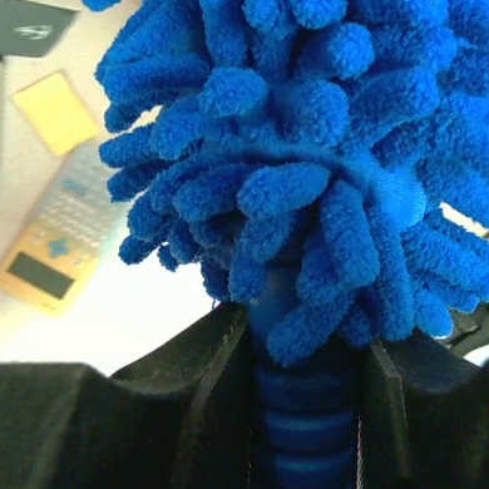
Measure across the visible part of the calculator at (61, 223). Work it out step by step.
Physical size ≈ 8.4 cm
Opposite edges: (34, 207), (106, 250)
Size in the image = sqrt((106 - 34)^2 + (250 - 207)^2) = 84 px
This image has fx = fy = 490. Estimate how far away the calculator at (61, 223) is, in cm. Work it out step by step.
Depth = focal length * physical size / size in the image = 490 * 8.4 / 84 = 49.0 cm
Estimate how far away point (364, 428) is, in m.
0.100
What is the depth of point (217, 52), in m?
0.092
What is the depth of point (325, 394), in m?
0.097
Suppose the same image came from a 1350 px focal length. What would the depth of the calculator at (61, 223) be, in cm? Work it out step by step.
Depth = focal length * physical size / size in the image = 1350 * 8.4 / 84 = 135.0 cm
